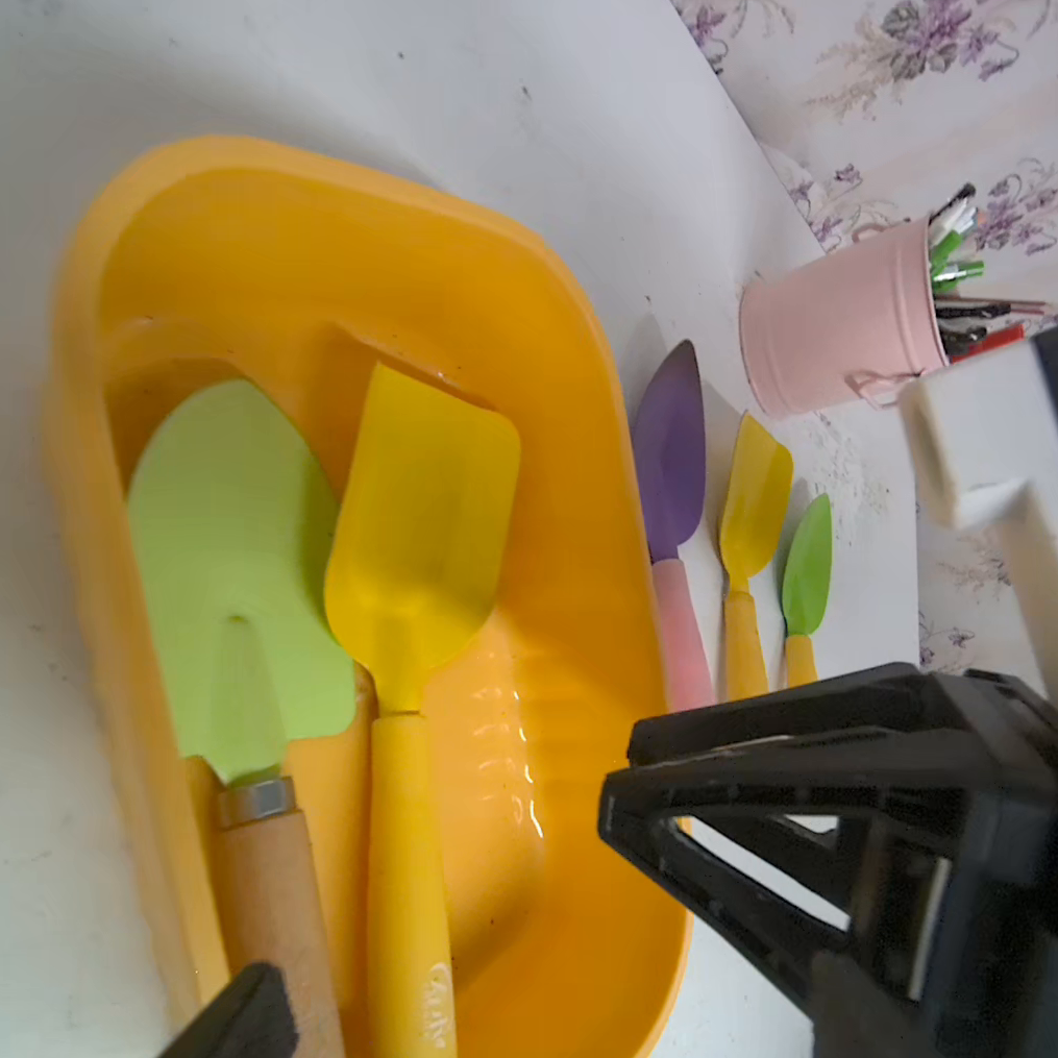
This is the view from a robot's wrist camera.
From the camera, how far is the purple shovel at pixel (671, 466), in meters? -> The range from the camera to the purple shovel at pixel (671, 466) is 0.379 m.
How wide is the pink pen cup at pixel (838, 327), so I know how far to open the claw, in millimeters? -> The estimated width of the pink pen cup at pixel (838, 327) is 115 mm.
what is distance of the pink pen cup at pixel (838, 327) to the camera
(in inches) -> Looking through the camera, the pink pen cup at pixel (838, 327) is about 17.1 in away.
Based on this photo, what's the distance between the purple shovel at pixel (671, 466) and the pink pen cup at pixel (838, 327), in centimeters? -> The pink pen cup at pixel (838, 327) lies at a distance from the purple shovel at pixel (671, 466) of about 15.3 cm.
